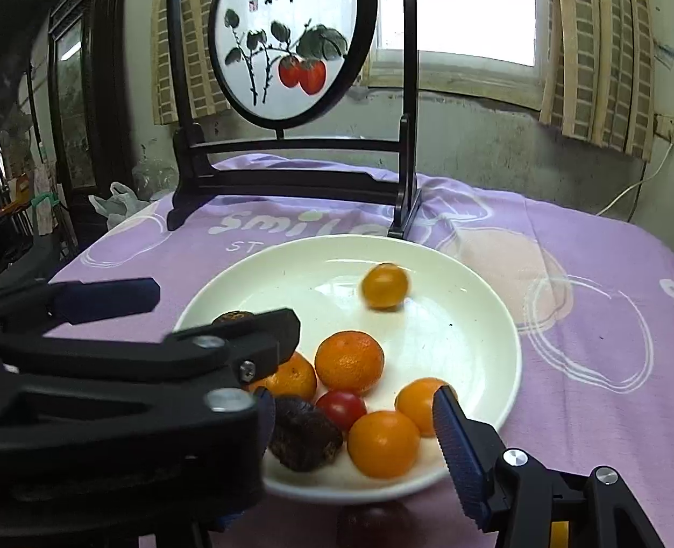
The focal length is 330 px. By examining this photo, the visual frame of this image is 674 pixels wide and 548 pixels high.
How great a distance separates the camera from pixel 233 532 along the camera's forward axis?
0.139 m

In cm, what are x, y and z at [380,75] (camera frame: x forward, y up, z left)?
(86.7, 60.3, -12.0)

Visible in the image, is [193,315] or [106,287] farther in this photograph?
[193,315]

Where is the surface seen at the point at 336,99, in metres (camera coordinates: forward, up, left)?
(0.328, 0.191, 0.003)

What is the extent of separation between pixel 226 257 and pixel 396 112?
788 millimetres

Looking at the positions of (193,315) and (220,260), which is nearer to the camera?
(193,315)

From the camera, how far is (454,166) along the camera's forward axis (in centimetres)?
94.4

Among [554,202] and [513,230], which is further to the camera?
[554,202]

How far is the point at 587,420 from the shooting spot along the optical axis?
6.62 inches

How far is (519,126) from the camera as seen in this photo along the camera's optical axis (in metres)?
0.789

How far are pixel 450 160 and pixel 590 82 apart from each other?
0.509 meters

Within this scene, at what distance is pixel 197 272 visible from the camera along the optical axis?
0.350 metres

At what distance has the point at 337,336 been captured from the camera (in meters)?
0.210

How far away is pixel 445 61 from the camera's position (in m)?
0.801

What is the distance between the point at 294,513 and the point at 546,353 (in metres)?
0.220

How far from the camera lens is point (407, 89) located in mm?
321

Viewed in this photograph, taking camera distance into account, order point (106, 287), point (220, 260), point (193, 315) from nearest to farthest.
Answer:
point (106, 287) < point (193, 315) < point (220, 260)

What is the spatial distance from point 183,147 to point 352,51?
1.014ft

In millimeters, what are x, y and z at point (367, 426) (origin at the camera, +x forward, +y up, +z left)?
(154, -76, -15)

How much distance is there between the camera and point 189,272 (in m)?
0.349

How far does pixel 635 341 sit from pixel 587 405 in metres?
0.109

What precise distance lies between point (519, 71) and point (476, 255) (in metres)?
0.791

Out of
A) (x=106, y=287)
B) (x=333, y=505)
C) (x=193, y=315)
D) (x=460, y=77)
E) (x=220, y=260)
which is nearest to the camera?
(x=106, y=287)
